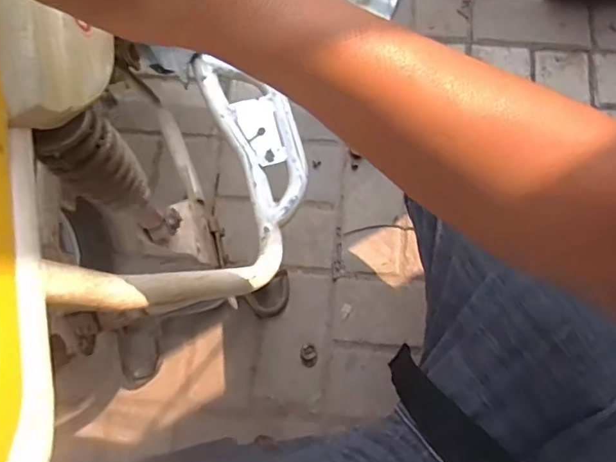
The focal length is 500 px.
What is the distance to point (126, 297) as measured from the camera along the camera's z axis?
31.5cm

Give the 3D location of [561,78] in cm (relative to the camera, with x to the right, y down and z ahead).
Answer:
(40.7, -24.4, 74.6)

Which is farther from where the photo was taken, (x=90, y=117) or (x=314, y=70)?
(x=90, y=117)

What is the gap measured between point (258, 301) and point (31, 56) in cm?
52.8

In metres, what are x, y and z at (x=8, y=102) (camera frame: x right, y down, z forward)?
(-0.142, -0.062, 0.240)

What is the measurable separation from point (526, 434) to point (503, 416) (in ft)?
0.063

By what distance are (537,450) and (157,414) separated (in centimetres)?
53.5

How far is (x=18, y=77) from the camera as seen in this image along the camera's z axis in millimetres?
247

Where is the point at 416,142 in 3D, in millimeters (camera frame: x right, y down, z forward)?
(48, -39, 212)

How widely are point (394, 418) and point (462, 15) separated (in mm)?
642

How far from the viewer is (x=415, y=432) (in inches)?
16.49

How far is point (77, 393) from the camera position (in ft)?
2.457

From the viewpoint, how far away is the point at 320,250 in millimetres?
747

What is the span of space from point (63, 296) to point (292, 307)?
504mm

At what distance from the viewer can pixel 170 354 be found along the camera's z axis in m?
0.746

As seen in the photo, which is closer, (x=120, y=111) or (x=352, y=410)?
(x=352, y=410)

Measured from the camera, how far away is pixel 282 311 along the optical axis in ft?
2.434

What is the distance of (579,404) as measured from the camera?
14.53 inches

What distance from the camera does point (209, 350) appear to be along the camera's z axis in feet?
2.454

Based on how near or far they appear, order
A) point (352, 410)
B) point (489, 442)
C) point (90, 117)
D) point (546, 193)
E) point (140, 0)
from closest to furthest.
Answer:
point (140, 0)
point (546, 193)
point (90, 117)
point (489, 442)
point (352, 410)

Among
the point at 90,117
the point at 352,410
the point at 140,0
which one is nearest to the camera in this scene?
the point at 140,0

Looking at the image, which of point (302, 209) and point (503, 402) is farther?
point (302, 209)
